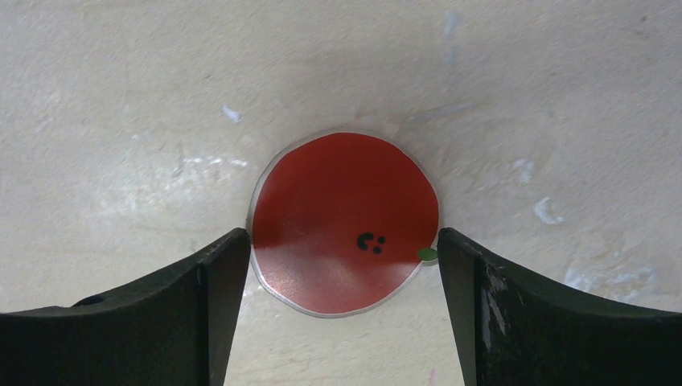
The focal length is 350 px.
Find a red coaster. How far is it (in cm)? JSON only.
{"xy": [346, 221], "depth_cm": 14.6}
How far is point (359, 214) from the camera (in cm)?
14.6
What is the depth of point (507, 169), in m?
0.144
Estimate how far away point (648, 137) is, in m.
0.139
